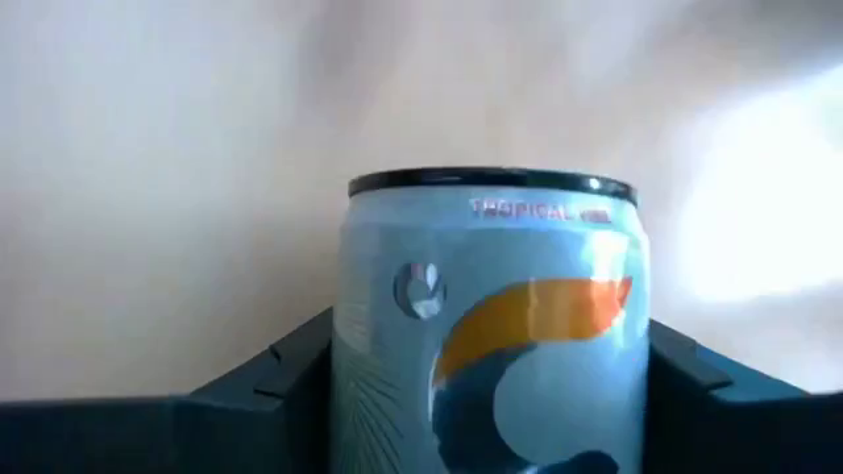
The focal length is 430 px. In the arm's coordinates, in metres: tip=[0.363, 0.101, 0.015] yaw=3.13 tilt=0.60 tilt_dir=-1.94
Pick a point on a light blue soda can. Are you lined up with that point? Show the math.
Light blue soda can: pixel (490, 328)
Spot straight below the gripper: (470, 309)
Gap right in the picture ≈ -0.012 m, ignoring height (the point only appears right of the landing spot because of the viewpoint)
Gap up in the picture ≈ -0.004 m
Picture right, in the arm's axes = (cos(yaw), sin(yaw)) = (cos(3.13), sin(3.13)) = (-1.000, 0.012)
Picture up, in the arm's axes = (-sin(yaw), cos(yaw)) = (-0.012, -1.000)
Move = gap right × picture right + gap up × picture up = -0.012 × (-1.000, 0.012) + (-0.004) × (-0.012, -1.000) = (0.012, 0.004) m
New position = tip + move = (0.363, 0.101) + (0.012, 0.004) = (0.375, 0.105) m
Distance to move = √(0.012² + 0.004²) = 0.013 m
Lined up (within 0.02 m)? 0.013 < 0.02, so yes
